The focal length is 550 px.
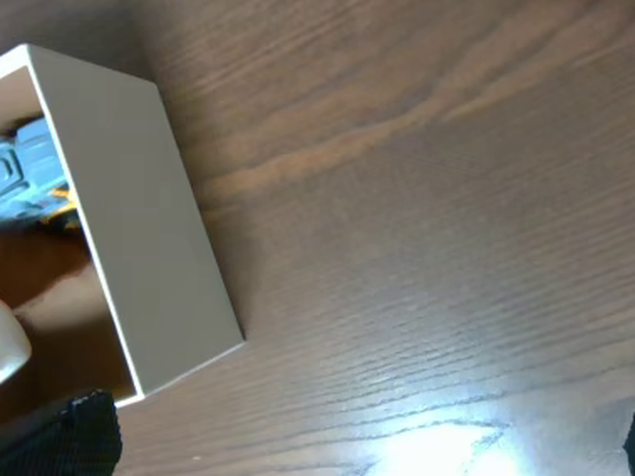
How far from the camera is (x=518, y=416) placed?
12.04 inches

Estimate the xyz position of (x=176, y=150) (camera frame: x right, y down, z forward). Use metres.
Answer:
(-0.091, -0.058, 0.368)

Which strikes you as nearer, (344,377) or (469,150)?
(469,150)

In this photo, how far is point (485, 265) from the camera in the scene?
1.010 feet

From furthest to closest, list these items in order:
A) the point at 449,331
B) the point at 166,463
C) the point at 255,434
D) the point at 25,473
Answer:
the point at 166,463 → the point at 255,434 → the point at 449,331 → the point at 25,473

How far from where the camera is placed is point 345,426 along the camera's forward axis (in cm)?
34.4

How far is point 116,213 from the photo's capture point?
0.970 ft

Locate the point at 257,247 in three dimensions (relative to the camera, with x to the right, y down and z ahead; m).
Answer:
(-0.038, 0.006, 0.358)

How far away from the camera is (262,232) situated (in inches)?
14.01

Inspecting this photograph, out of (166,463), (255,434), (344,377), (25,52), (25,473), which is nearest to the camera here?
(25,473)

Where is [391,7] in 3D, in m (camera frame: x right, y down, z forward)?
(0.044, -0.136, 0.318)

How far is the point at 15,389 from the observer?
41.1 centimetres

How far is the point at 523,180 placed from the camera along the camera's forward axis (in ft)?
0.976

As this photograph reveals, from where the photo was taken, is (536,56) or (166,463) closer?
(536,56)

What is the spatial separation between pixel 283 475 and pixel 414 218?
0.190 meters

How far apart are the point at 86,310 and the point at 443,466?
0.878 feet

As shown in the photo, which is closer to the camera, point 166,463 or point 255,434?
point 255,434

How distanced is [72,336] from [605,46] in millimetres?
396

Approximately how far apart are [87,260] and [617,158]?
0.337 m

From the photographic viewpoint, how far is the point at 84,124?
0.969 feet

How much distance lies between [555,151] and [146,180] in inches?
9.21

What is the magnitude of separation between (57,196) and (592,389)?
1.065ft

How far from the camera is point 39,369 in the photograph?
422mm
